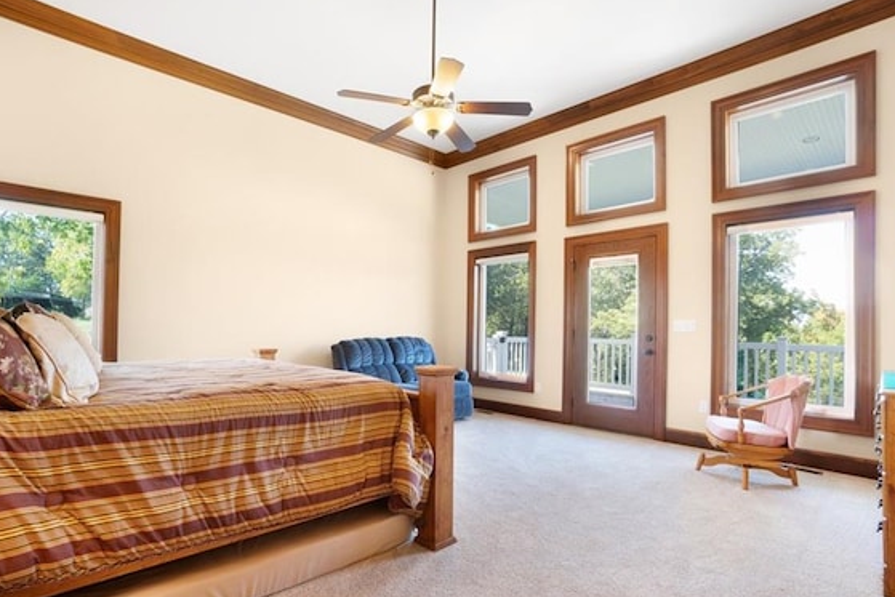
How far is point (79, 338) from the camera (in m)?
2.178
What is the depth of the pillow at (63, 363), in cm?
157.6
